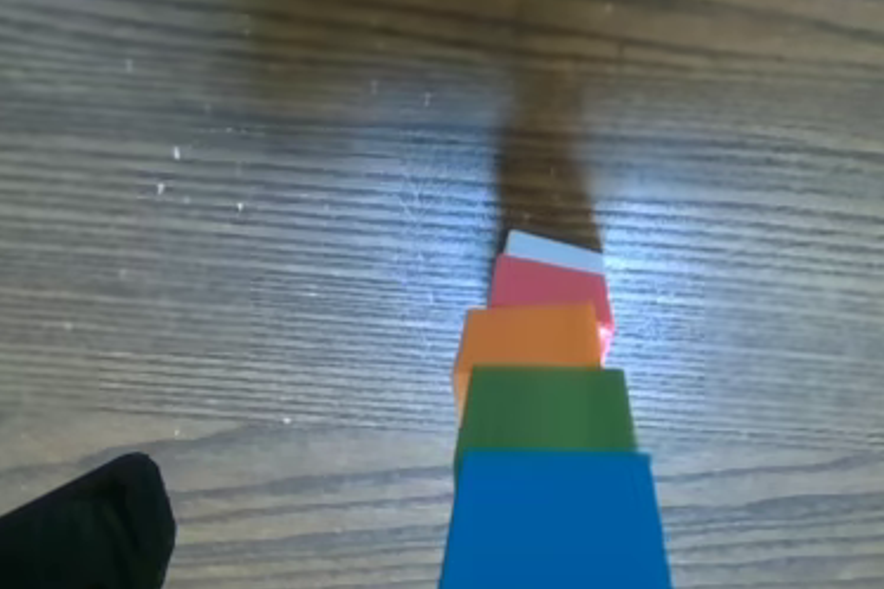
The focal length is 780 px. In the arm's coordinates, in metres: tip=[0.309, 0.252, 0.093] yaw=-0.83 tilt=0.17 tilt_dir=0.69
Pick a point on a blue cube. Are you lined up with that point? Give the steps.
Blue cube: pixel (554, 547)
Where the gripper would land: (552, 396)
Error right in the picture ~ 0.000 m
Error up in the picture ~ -0.008 m
Picture right, in the arm's axes = (cos(yaw), sin(yaw)) = (cos(-0.83), sin(-0.83)) = (0.675, -0.738)
Picture up, in the arm's axes = (-sin(yaw), cos(yaw)) = (0.738, 0.675)
Move = error right * picture right + error up * picture up = 0.000 * (0.675, -0.738) + (-0.008) * (0.738, 0.675) = (-0.006, -0.005) m
Goal = tip + move = (0.309, 0.252) + (-0.006, -0.005) = (0.303, 0.247) m
Length of the move = sqrt((-0.006)**2 + (-0.005)**2) = 0.008 m
Lined up (within 0.02 m)? 0.008 < 0.02, so yes
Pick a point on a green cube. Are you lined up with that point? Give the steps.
Green cube: pixel (547, 410)
Where the gripper would land: (552, 396)
Error right in the picture ~ -0.001 m
Error up in the picture ~ -0.002 m
Picture right, in the arm's axes = (cos(yaw), sin(yaw)) = (cos(-0.83), sin(-0.83)) = (0.675, -0.738)
Picture up, in the arm's axes = (-sin(yaw), cos(yaw)) = (0.738, 0.675)
Move = error right * picture right + error up * picture up = -0.001 * (0.675, -0.738) + (-0.002) * (0.738, 0.675) = (-0.002, -0.001) m
Goal = tip + move = (0.309, 0.252) + (-0.002, -0.001) = (0.307, 0.251) m
Length of the move = sqrt((-0.002)**2 + (-0.001)**2) = 0.002 m
Lined up (within 0.02 m)? 0.002 < 0.02, so yes
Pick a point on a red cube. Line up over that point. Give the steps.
Red cube: pixel (554, 285)
Where the gripper would land: (552, 396)
Error right in the picture ~ 0.000 m
Error up in the picture ~ -0.001 m
Picture right, in the arm's axes = (cos(yaw), sin(yaw)) = (cos(-0.83), sin(-0.83)) = (0.675, -0.738)
Picture up, in the arm's axes = (-sin(yaw), cos(yaw)) = (0.738, 0.675)
Move = error right * picture right + error up * picture up = 0.000 * (0.675, -0.738) + (-0.001) * (0.738, 0.675) = (-0.001, -0.001) m
Goal = tip + move = (0.309, 0.252) + (-0.001, -0.001) = (0.308, 0.251) m
Length of the move = sqrt((-0.001)**2 + (-0.001)**2) = 0.001 m
Already lined up (within 0.02 m)? 0.001 < 0.02, so yes
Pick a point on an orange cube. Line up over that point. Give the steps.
Orange cube: pixel (535, 337)
Where the gripper would land: (552, 396)
Error right in the picture ~ -0.003 m
Error up in the picture ~ 0.000 m
Picture right, in the arm's axes = (cos(yaw), sin(yaw)) = (cos(-0.83), sin(-0.83)) = (0.675, -0.738)
Picture up, in the arm's axes = (-sin(yaw), cos(yaw)) = (0.738, 0.675)
Move = error right * picture right + error up * picture up = -0.003 * (0.675, -0.738) + 0.000 * (0.738, 0.675) = (-0.002, 0.002) m
Goal = tip + move = (0.309, 0.252) + (-0.002, 0.002) = (0.307, 0.254) m
Length of the move = sqrt((-0.002)**2 + 0.002**2) = 0.003 m
Already lined up (within 0.02 m)? 0.003 < 0.02, so yes
